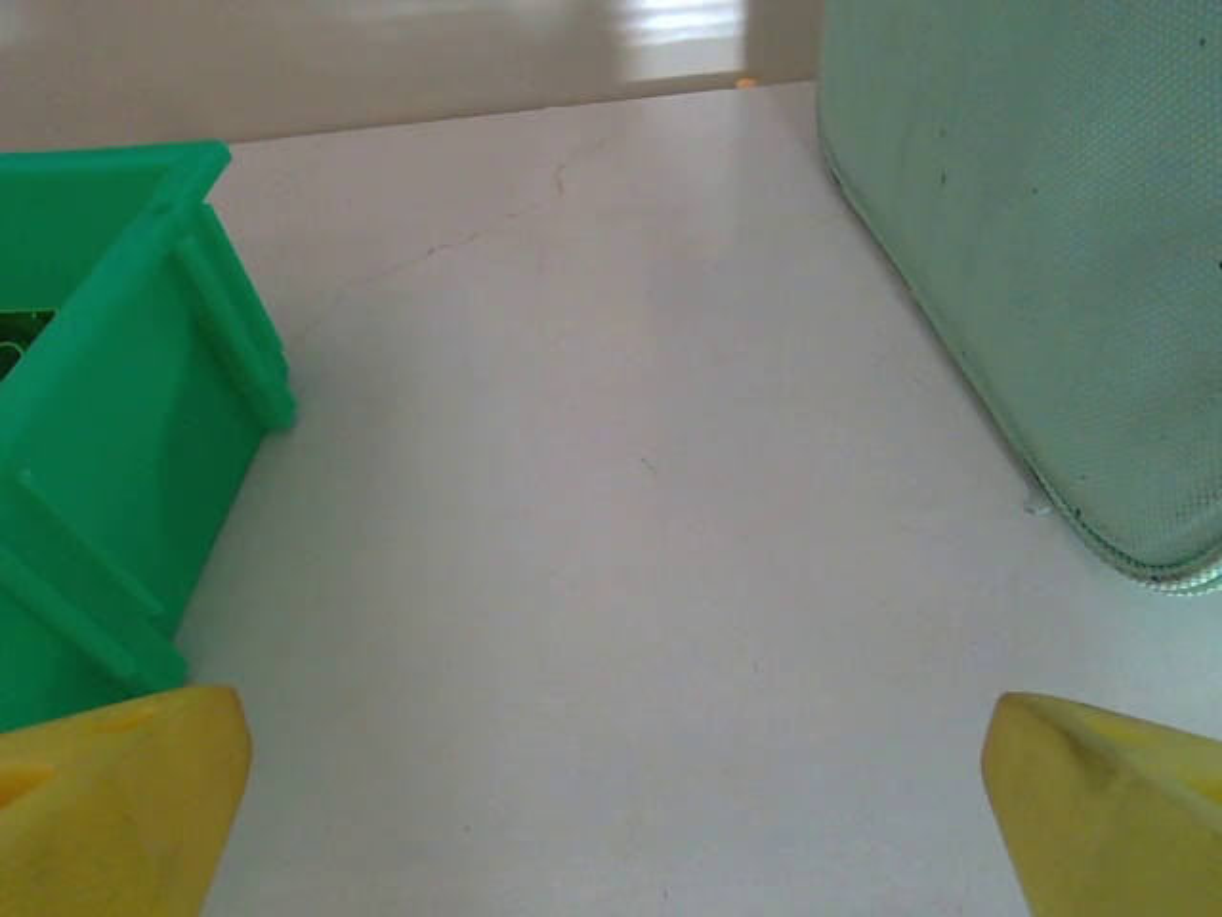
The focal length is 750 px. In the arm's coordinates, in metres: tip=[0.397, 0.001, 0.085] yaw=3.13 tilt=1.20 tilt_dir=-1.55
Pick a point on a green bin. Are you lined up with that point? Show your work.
Green bin: at (142, 354)
Spot straight below the gripper: (642, 875)
Gap right in the picture ~ -0.111 m
Gap up in the picture ~ 0.093 m
Picture right, in the arm's axes = (cos(yaw), sin(yaw)) = (cos(3.13), sin(3.13)) = (-1.000, 0.012)
Picture up, in the arm's axes = (-sin(yaw), cos(yaw)) = (-0.012, -1.000)
Move = gap right * picture right + gap up * picture up = -0.111 * (-1.000, 0.012) + 0.093 * (-0.012, -1.000) = (0.110, -0.094) m
Target = tip + move = (0.397, 0.001) + (0.110, -0.094) = (0.507, -0.093) m
Distance to move = sqrt(0.110**2 + (-0.094)**2) = 0.145 m
Lined up (within 0.02 m)? 0.145 >= 0.02, so no
